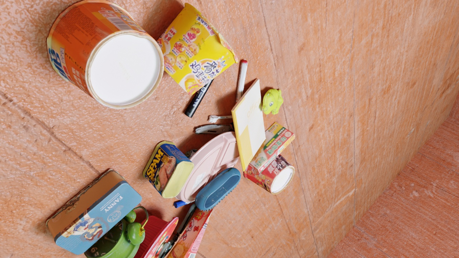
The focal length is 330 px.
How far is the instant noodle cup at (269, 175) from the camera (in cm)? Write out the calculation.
Edge pixels: (250, 164), (282, 190)
Real size across the line of sight: about 13.2 cm
Apparent size = sqrt((282 - 250)^2 + (190 - 164)^2) = 41 px
Distance from the camera = focal length * real size / apparent size = 330 * 13.2 / 41 = 106.2 cm
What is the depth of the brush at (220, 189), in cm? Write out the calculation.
Edge pixels: (197, 207), (238, 170)
Real size across the line of sight: about 14.3 cm
Apparent size = sqrt((238 - 197)^2 + (207 - 170)^2) = 55 px
Distance from the camera = focal length * real size / apparent size = 330 * 14.3 / 55 = 85.8 cm
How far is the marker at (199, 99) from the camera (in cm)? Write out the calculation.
Edge pixels: (212, 79), (190, 117)
Real size across the line of sight: about 9.7 cm
Apparent size = sqrt((212 - 190)^2 + (117 - 79)^2) = 44 px
Distance from the camera = focal length * real size / apparent size = 330 * 9.7 / 44 = 72.7 cm
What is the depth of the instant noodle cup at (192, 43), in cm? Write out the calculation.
Edge pixels: (168, 26), (215, 77)
Real size across the line of sight: about 12.5 cm
Apparent size = sqrt((215 - 168)^2 + (77 - 26)^2) = 69 px
Distance from the camera = focal length * real size / apparent size = 330 * 12.5 / 69 = 59.8 cm
